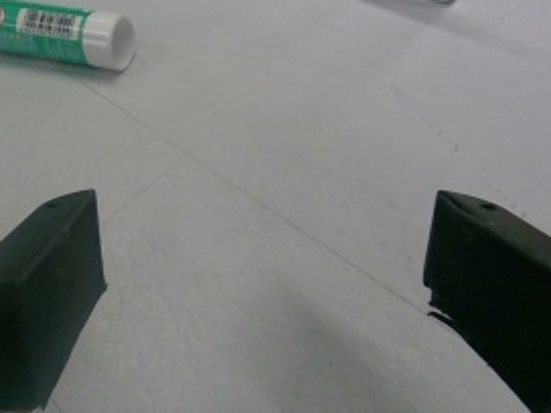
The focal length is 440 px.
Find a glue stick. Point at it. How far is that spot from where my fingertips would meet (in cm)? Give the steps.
Where the fingertips would meet: pixel (258, 217), depth ~ 11.2 cm
Glue stick: pixel (41, 31), depth ~ 20.0 cm
Forward = object depth - fingertip depth = 20.0 - 11.2 = 8.8 cm
Right of the fingertips ~ -9.2 cm
Down from the fingertips ~ -8.0 cm
Total distance = sqrt(forward**2 + right**2 + down**2) = sqrt(8.8**2 + (-9.2)**2 + (-8.0)**2) = 15.0 cm
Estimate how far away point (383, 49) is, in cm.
21.7
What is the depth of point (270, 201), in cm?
16.7
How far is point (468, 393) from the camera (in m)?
0.126
